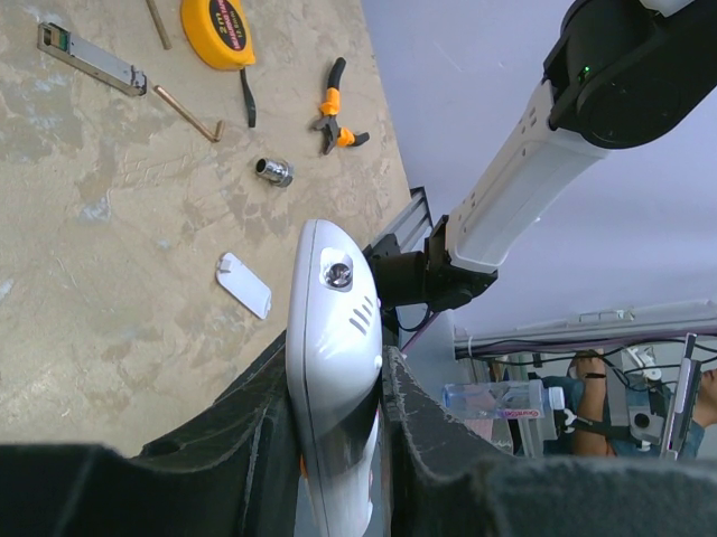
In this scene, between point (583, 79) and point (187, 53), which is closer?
point (583, 79)

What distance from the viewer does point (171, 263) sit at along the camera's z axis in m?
0.310

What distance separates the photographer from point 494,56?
70.6cm

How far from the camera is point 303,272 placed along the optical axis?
0.346 feet

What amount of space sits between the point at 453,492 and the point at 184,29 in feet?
1.274

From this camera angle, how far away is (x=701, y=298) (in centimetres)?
77.0

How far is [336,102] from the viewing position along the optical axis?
1.759 feet

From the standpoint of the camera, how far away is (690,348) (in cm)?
67.2

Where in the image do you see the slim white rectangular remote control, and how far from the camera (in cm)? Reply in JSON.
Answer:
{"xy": [244, 286], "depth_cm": 36.8}

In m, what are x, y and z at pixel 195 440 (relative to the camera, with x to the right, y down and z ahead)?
(-0.025, 0.026, 0.074)

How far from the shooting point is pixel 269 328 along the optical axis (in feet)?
1.287

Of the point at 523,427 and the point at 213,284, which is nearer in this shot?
the point at 213,284

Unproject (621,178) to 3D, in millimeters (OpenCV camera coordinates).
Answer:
(403, -138, 726)

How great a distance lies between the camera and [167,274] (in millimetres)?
305

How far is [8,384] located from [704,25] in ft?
1.235

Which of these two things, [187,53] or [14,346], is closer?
[14,346]

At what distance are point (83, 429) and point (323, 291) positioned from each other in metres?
0.207

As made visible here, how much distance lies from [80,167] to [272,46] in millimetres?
263
